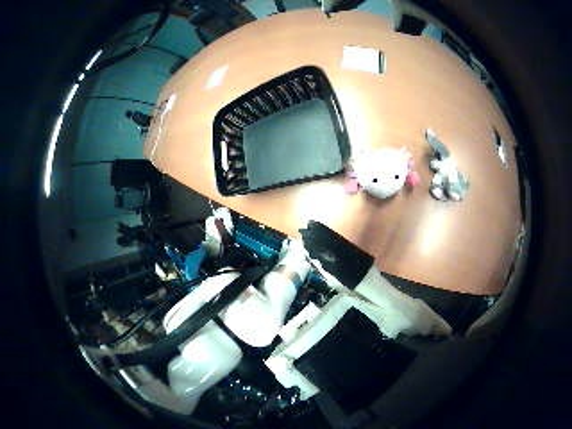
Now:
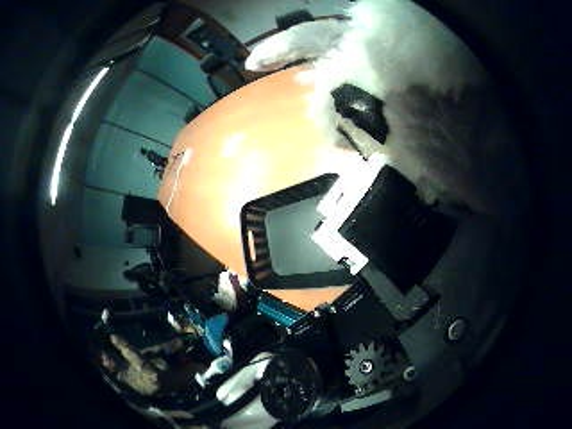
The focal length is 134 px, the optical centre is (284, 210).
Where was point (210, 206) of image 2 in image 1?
[190, 139]
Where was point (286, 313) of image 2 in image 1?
[264, 241]
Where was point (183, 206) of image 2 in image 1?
[166, 149]
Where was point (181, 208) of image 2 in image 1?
[164, 151]
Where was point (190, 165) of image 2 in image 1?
[174, 108]
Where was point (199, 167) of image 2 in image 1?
[182, 107]
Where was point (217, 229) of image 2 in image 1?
[196, 160]
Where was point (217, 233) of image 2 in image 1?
[196, 163]
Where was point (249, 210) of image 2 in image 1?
[224, 120]
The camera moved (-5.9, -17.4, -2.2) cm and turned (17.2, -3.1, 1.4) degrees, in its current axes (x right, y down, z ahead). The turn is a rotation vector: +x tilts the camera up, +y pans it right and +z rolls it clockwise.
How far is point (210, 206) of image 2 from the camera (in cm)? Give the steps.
In image 1: (190, 139)
Lens distortion: too large to triangulate
Depth ~ 79.1 cm
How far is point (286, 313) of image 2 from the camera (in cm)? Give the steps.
In image 1: (264, 241)
Lens distortion: too large to triangulate
Depth ~ 50.8 cm
